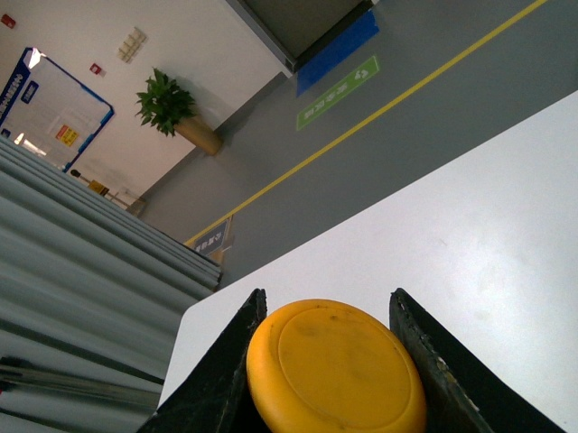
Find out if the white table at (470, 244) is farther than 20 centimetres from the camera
Yes.
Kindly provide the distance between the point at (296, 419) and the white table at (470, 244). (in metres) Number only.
0.416
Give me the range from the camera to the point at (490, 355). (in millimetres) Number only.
340
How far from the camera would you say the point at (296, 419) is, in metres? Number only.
0.063
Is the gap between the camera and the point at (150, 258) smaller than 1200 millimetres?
No.
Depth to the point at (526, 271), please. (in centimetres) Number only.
36.0
